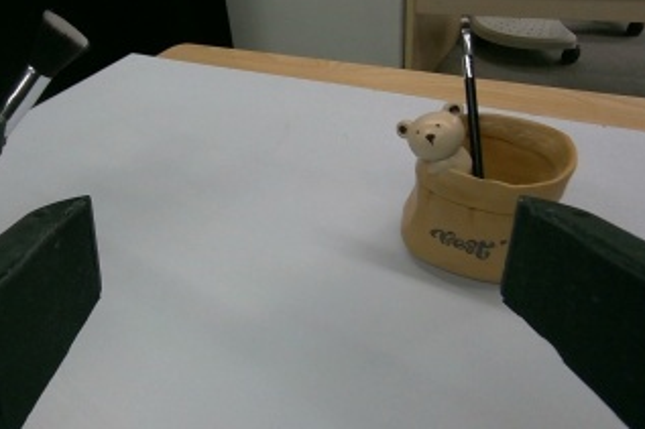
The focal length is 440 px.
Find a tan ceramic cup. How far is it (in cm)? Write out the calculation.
Location: (458, 206)
Endpoints: (429, 262), (530, 122)
Size in the image = sqrt((530 - 429)**2 + (262 - 122)**2) = 173 px
Real size ~ 9.9 cm
Depth = focal length * real size / size in the image = 440 * 9.9 / 173 = 25.2 cm
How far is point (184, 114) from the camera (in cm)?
49.6
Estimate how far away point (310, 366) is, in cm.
23.7
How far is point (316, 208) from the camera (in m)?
0.337
